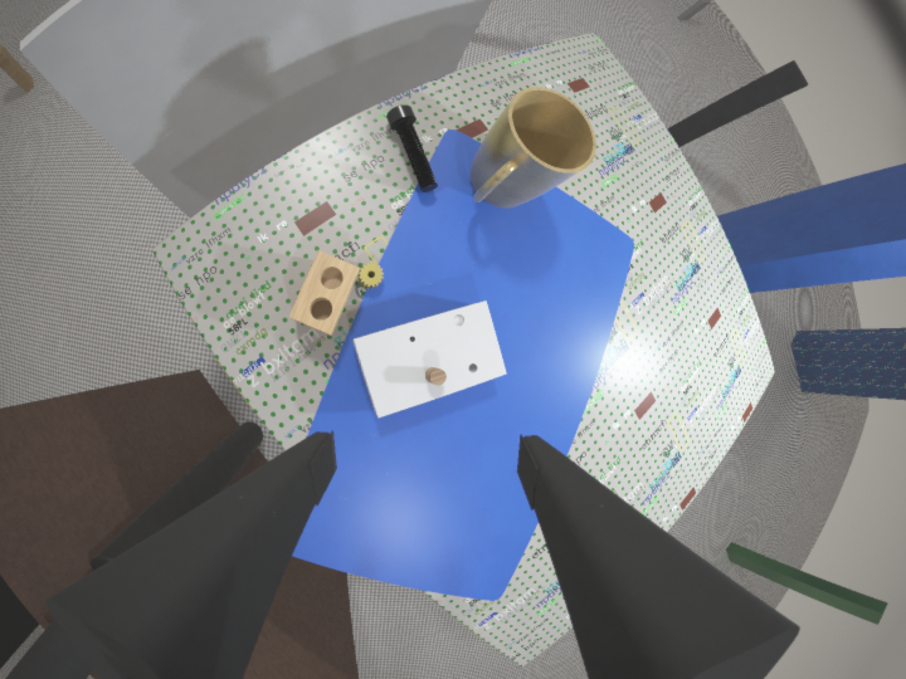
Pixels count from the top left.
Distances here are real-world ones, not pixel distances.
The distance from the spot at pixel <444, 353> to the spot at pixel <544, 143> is 26 cm.
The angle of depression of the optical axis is 74°.
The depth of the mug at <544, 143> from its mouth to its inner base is 13 cm.
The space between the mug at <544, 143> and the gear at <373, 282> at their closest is 12 cm.
